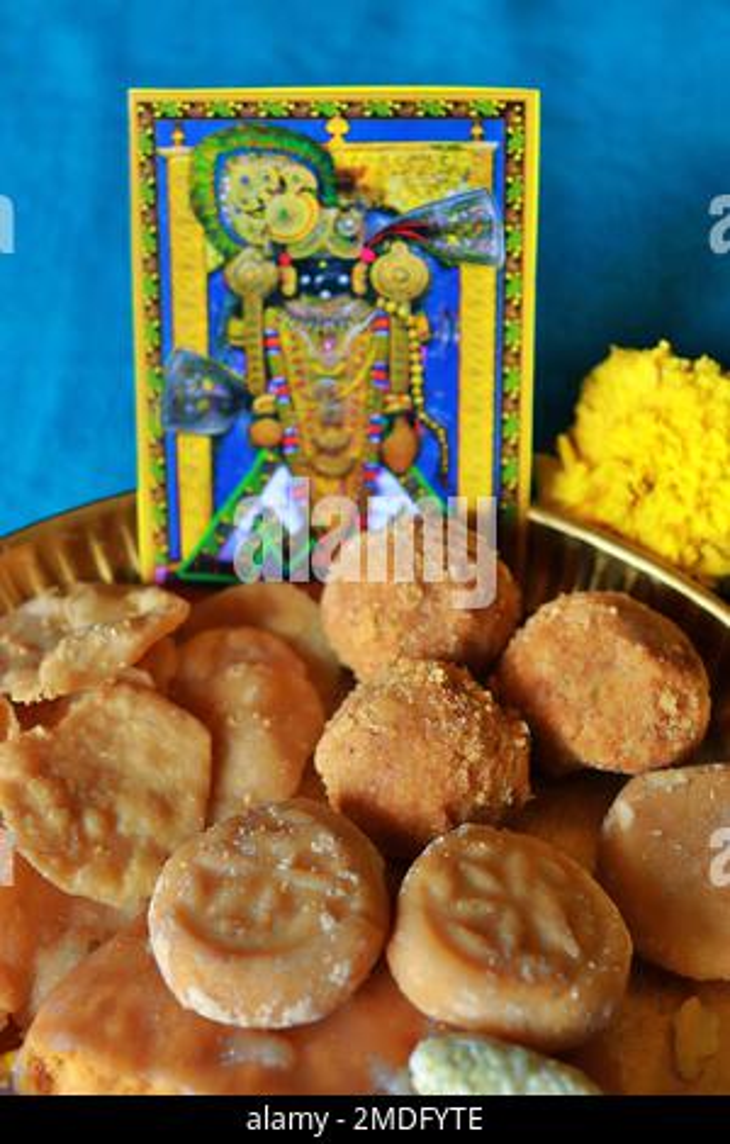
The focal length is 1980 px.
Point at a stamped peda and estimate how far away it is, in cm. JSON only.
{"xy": [271, 916], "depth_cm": 36.4}
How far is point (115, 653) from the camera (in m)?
0.43
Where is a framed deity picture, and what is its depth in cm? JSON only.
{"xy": [327, 307], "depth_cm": 45.4}
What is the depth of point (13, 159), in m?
0.57
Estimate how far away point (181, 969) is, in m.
0.36
